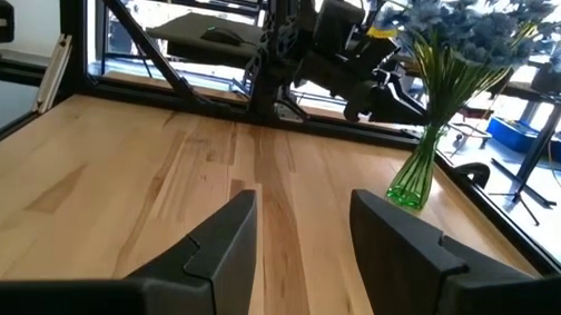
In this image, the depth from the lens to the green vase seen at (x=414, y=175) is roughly 53.1cm.
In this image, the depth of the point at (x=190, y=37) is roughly 104.5cm.
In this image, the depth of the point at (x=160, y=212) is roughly 41.9cm.
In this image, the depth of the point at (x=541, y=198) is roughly 282.4cm.
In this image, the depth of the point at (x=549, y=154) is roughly 358.5cm.
